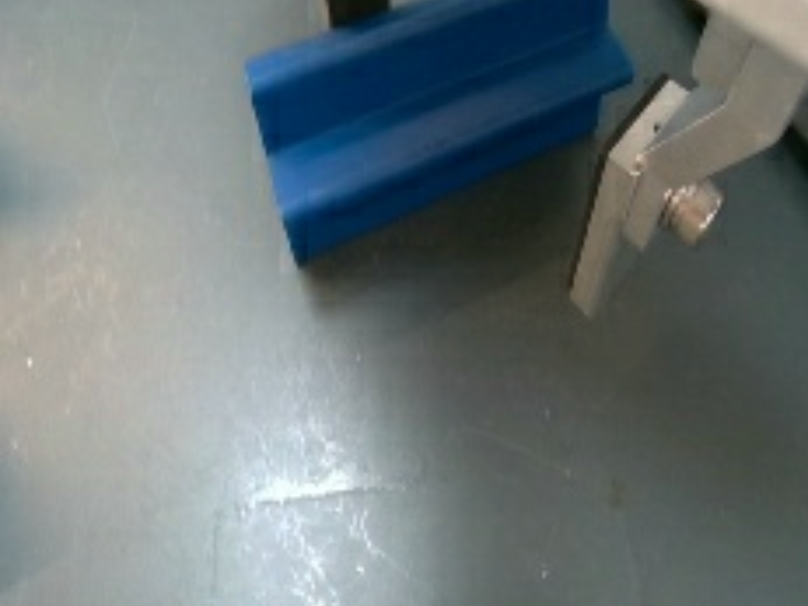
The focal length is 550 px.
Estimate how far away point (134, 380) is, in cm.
14.0
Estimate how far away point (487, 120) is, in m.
0.14
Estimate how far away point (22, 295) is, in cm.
14.9
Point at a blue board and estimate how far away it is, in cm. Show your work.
Position in the image: (365, 124)
Edges: (269, 163), (615, 40)
Size in the image = √((615 − 269)² + (163 − 40)²) = 367 px
Real size ≈ 9.9 cm
Distance from the camera = focal length × real size ÷ size in the image = 550 × 9.9 ÷ 367 = 14.8 cm
